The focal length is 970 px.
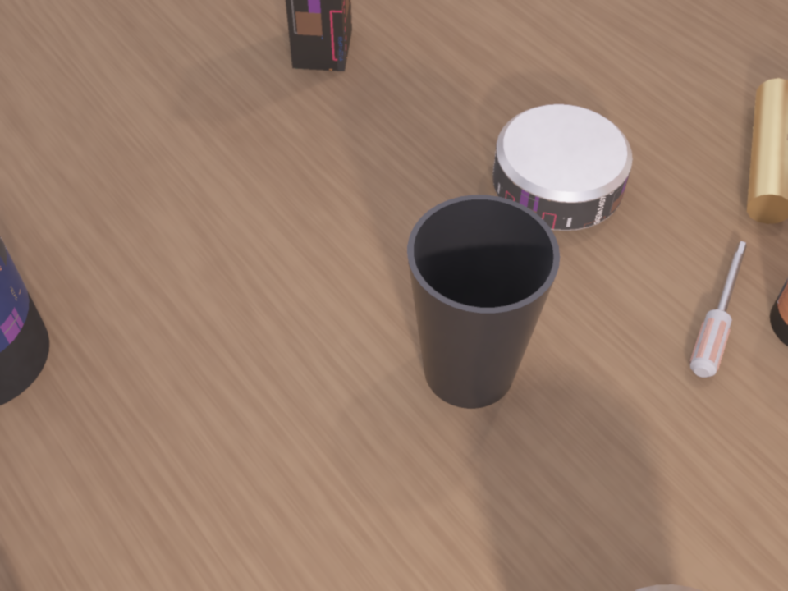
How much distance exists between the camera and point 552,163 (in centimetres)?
59.6

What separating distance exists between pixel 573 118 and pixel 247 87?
232mm

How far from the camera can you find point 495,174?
618mm

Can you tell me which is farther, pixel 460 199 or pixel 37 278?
pixel 37 278

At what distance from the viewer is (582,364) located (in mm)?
550

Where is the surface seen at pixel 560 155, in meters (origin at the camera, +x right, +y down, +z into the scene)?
(0.103, -0.087, 0.601)

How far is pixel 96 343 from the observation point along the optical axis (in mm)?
558

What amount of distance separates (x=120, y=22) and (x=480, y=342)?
1.410 feet

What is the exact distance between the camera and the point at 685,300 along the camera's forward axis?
57.8 centimetres

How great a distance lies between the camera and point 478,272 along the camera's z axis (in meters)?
0.522

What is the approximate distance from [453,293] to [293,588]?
17.6cm

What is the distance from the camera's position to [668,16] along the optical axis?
73.8 centimetres

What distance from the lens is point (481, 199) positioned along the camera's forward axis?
48.4cm

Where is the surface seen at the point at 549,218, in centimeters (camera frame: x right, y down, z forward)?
(9.6, -4.7, 59.8)

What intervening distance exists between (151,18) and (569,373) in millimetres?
425

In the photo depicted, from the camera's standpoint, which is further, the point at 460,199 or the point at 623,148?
the point at 623,148

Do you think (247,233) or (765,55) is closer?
(247,233)
